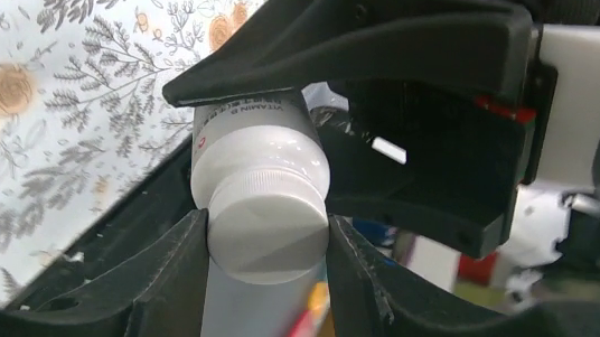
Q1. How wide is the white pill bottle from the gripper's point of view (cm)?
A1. 4.9 cm

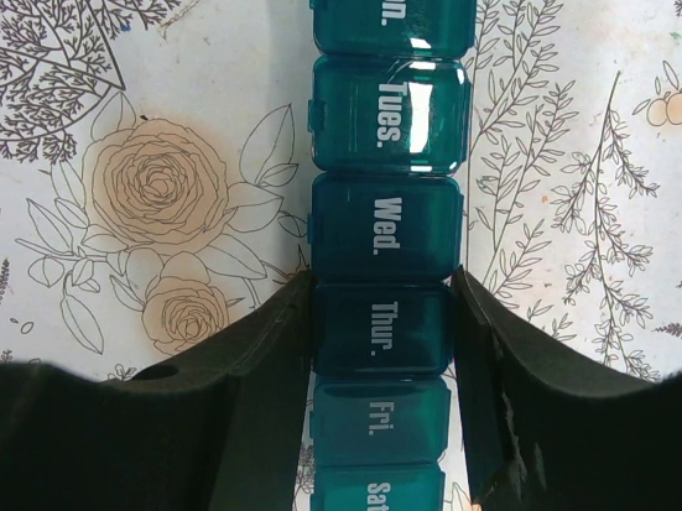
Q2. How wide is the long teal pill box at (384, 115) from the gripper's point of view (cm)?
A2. 2.8 cm

